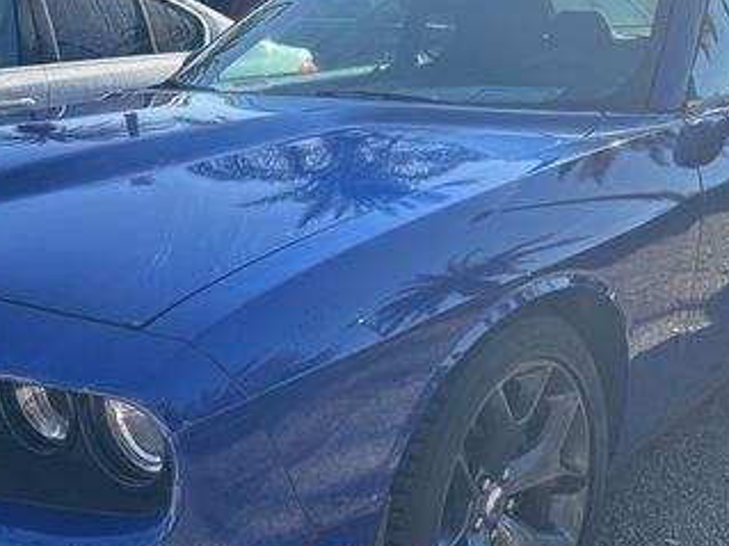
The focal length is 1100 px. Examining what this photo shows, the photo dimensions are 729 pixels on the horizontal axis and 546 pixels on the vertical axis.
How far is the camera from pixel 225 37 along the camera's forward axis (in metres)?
3.77

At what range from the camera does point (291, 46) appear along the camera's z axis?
11.3 feet

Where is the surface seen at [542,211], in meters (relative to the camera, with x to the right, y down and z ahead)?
(0.35, -0.12, 2.15)

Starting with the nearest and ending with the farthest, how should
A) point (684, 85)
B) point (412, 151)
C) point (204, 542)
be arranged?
1. point (204, 542)
2. point (412, 151)
3. point (684, 85)

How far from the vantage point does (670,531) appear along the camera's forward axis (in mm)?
2950

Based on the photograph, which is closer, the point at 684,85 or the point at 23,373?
the point at 23,373

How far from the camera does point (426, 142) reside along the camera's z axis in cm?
241

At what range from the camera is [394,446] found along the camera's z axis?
5.78 feet

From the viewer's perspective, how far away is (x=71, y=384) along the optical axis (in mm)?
1491

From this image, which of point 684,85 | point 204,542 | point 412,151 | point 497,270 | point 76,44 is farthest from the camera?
point 76,44

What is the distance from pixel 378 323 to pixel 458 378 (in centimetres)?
25

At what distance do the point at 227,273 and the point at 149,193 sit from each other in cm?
47

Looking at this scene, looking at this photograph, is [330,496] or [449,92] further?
[449,92]

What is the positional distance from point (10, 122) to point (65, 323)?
140 cm

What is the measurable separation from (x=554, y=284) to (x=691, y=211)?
2.25 ft

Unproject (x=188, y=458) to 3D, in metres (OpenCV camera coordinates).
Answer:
(-0.24, 0.25, 1.48)

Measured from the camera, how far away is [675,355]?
269 centimetres

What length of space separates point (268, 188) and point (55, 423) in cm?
66

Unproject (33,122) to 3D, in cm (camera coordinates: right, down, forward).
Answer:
(-84, -38, 278)

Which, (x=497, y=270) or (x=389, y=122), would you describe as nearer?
(x=497, y=270)

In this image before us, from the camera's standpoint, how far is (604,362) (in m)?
2.46

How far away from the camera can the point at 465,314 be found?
74.6 inches

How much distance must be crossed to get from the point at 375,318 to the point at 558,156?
773 mm
